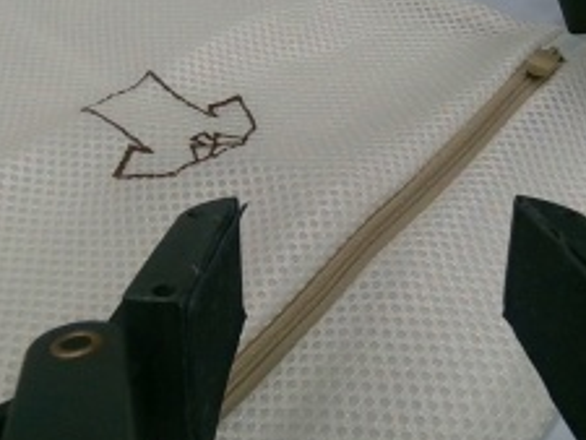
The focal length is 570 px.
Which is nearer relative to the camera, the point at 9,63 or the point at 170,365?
the point at 170,365

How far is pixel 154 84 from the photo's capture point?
0.23m

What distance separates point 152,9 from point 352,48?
9.6 cm

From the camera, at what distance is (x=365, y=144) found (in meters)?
0.21

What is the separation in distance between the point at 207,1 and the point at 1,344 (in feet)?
0.59

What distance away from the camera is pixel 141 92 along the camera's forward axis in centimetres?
22.8

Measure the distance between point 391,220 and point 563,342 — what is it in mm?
110

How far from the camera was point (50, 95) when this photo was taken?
0.23 m

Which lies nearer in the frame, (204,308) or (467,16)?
(204,308)

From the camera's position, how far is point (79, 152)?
206 millimetres

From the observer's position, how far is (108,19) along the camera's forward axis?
259 millimetres

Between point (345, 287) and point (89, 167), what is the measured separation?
3.97 inches

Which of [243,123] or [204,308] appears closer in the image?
[204,308]

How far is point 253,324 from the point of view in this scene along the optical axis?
0.17m

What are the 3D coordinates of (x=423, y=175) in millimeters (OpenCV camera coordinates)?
(47, -16, 200)

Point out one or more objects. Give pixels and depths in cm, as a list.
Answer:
- zipper (378, 243): 18.2 cm

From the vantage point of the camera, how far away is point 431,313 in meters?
0.17

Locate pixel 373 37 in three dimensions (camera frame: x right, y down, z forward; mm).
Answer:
(37, -84, 256)
